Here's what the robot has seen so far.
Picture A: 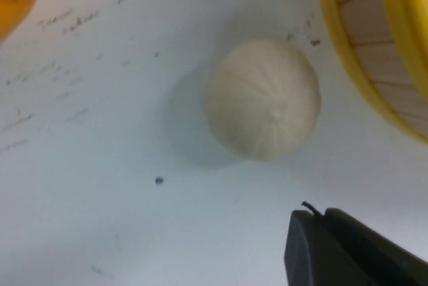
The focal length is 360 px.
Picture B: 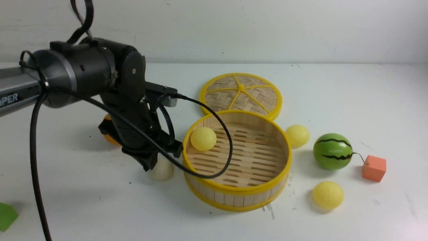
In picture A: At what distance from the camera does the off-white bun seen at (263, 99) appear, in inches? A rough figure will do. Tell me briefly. About 6in from the camera.
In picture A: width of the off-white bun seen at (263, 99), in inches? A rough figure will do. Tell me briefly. 2in wide.
